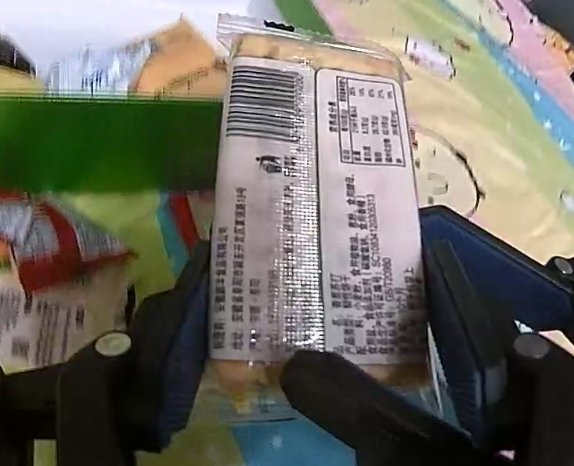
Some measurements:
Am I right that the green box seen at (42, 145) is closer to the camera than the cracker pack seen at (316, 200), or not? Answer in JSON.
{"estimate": false}
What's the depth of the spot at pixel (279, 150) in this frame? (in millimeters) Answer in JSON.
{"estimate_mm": 118}
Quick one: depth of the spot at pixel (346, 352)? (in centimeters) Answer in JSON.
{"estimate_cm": 10.3}
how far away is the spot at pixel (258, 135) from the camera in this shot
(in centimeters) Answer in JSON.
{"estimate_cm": 11.8}
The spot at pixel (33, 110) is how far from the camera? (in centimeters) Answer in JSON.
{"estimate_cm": 17.8}
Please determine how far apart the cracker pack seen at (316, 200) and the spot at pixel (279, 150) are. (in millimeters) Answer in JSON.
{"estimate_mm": 16}
